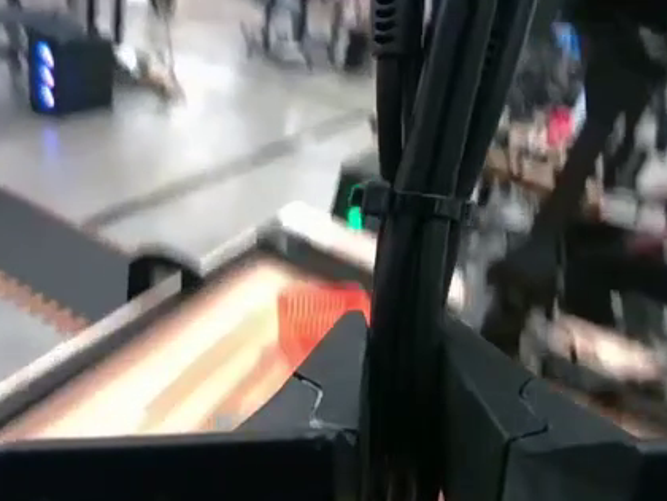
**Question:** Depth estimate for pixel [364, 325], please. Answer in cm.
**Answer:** approx. 10 centimetres

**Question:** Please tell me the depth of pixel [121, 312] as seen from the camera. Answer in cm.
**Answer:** approx. 59 centimetres

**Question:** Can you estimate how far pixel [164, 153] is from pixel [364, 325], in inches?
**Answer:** approx. 135 inches

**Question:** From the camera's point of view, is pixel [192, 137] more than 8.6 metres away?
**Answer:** no

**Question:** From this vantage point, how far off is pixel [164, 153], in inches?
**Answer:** approx. 130 inches

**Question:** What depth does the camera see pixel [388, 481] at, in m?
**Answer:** approx. 0.09 metres

